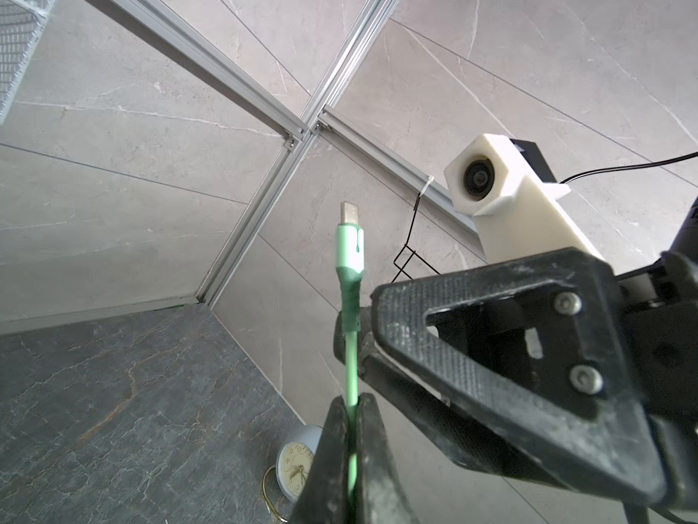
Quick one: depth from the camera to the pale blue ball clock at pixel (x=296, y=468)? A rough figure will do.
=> Looks like 42 centimeters.
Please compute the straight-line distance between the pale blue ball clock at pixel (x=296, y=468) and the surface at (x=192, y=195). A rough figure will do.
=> I get 44 centimeters.
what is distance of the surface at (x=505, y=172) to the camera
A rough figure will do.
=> Around 13 centimeters.
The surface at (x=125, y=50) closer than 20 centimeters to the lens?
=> no
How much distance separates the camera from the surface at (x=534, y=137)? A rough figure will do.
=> Depth: 47 centimeters.
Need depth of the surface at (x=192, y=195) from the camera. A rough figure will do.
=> 52 centimeters.
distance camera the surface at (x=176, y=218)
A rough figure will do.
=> I'd say 52 centimeters.
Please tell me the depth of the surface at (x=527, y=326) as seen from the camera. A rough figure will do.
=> I'd say 10 centimeters.
